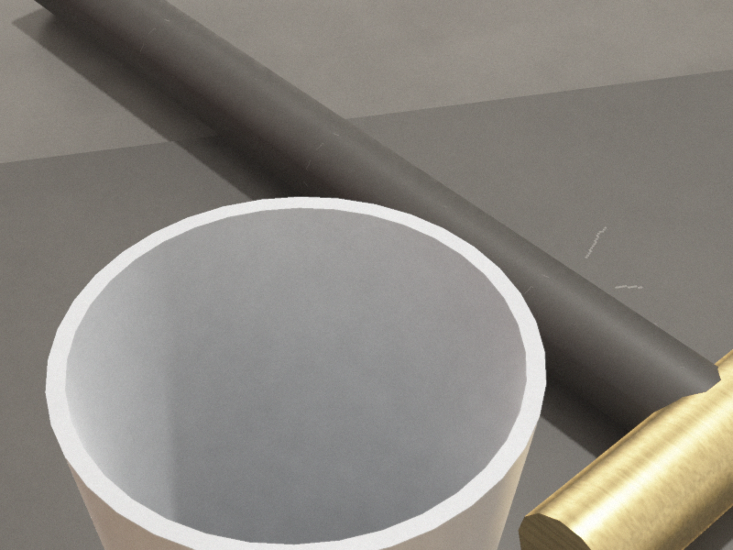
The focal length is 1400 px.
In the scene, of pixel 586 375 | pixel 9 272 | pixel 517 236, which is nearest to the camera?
pixel 586 375

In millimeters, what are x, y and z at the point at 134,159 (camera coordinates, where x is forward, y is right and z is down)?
(420, -70, -35)

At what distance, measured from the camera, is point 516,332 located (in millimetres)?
229

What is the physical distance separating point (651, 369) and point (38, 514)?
14.6 centimetres

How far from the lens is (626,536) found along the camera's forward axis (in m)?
0.290

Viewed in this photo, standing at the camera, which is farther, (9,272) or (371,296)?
(9,272)

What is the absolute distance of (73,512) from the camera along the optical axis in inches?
12.76

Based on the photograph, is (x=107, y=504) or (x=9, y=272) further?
(x=9, y=272)

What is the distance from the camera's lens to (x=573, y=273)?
34.9 cm

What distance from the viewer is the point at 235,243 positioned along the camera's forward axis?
0.251m

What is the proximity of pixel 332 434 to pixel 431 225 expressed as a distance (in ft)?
0.186

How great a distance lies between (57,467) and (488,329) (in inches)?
5.45

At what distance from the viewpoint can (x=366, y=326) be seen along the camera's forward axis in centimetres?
26.3

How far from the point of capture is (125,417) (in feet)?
0.814

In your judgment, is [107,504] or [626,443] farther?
[626,443]

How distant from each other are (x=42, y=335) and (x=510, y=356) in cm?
17.2

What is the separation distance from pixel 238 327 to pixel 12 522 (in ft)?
0.313

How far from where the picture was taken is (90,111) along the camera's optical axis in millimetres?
440

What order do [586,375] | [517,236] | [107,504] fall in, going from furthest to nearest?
1. [517,236]
2. [586,375]
3. [107,504]

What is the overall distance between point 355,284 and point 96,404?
53 mm

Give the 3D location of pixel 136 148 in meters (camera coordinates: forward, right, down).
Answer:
(0.425, -0.070, -0.038)

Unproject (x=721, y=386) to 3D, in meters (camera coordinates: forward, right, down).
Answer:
(0.318, 0.081, 0.025)

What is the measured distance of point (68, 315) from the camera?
0.753 ft
